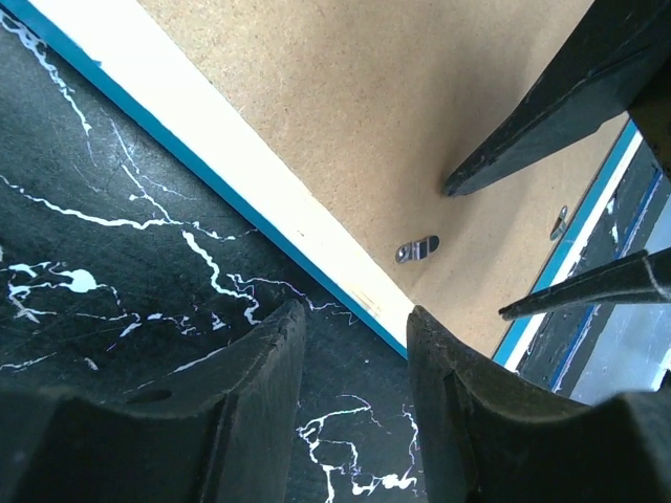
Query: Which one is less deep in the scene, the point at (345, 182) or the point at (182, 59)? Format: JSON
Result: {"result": "point at (182, 59)"}
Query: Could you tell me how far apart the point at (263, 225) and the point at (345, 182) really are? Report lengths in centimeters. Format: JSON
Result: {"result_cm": 3.5}
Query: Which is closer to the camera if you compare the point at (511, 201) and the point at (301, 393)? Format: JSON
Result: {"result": "point at (301, 393)"}
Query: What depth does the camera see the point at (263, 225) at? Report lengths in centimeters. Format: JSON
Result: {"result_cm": 12.7}
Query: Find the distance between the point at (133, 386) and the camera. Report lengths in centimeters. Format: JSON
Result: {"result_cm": 13.3}
